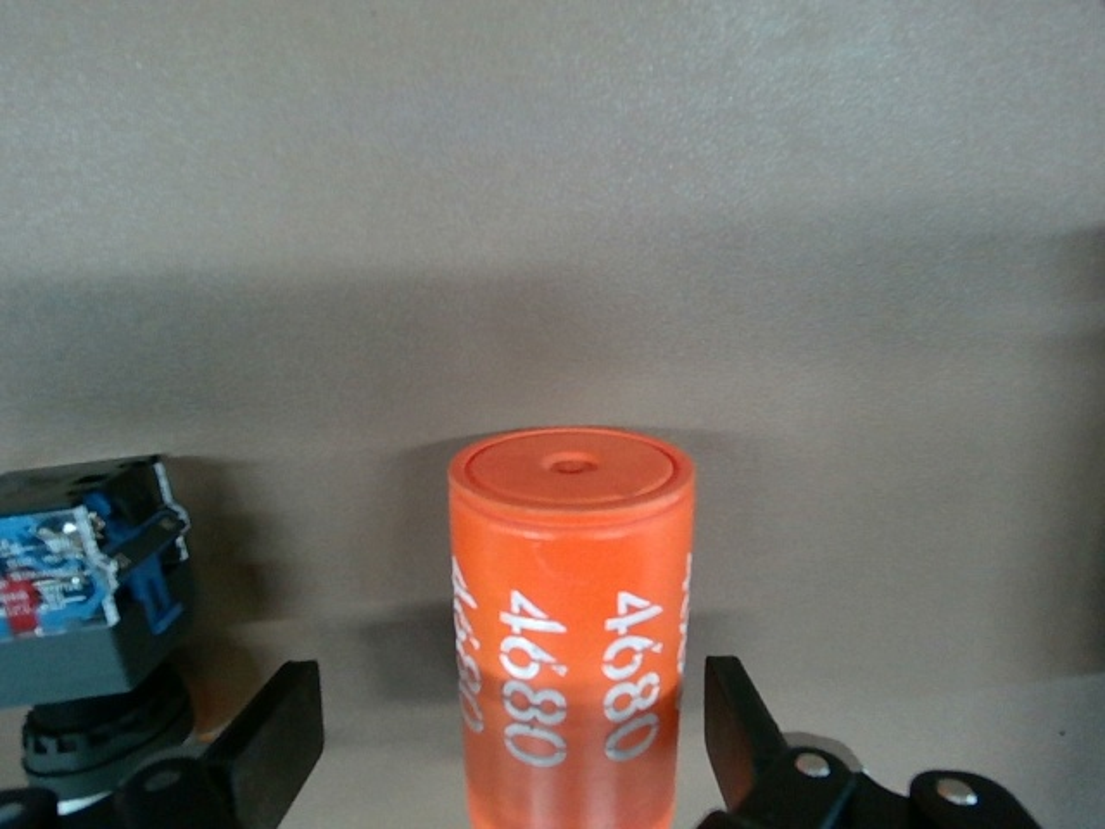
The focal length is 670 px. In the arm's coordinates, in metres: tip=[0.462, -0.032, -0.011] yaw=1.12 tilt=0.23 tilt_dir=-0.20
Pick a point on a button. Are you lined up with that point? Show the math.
Button: pixel (83, 596)
Going straight down, the gripper lands at: (516, 674)
Gap right in the picture ≈ -0.078 m
Gap up in the picture ≈ 0.043 m
Picture right, in the arm's axes = (cos(yaw), sin(yaw)) = (cos(1.12), sin(1.12)) = (0.436, 0.900)
Picture up, in the arm's axes = (-sin(yaw), cos(yaw)) = (-0.900, 0.436)
Move = gap right × picture right + gap up × picture up = -0.078 × (0.436, 0.900) + 0.043 × (-0.900, 0.436) = (-0.073, -0.051) m
New position = tip + move = (0.462, -0.032) + (-0.073, -0.051) = (0.389, -0.083) m
Length of the move = √((-0.073)² + (-0.051)²) = 0.089 m
Lined up (within 0.02 m)? 0.089 ≥ 0.02, so no
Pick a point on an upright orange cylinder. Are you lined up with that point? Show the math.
Upright orange cylinder: pixel (570, 586)
Going straight down, the gripper lands at: (516, 674)
Gap right in the picture ≈ 0.011 m
Gap up in the picture ≈ 0.052 m
Picture right, in the arm's axes = (cos(yaw), sin(yaw)) = (cos(1.12), sin(1.12)) = (0.436, 0.900)
Picture up, in the arm's axes = (-sin(yaw), cos(yaw)) = (-0.900, 0.436)
Move = gap right × picture right + gap up × picture up = 0.011 × (0.436, 0.900) + 0.052 × (-0.900, 0.436) = (-0.042, 0.033) m
New position = tip + move = (0.462, -0.032) + (-0.042, 0.033) = (0.420, 0.001) m
Length of the move = √((-0.042)² + 0.033²) = 0.053 m
Lined up (within 0.02 m)? 0.053 ≥ 0.02, so no
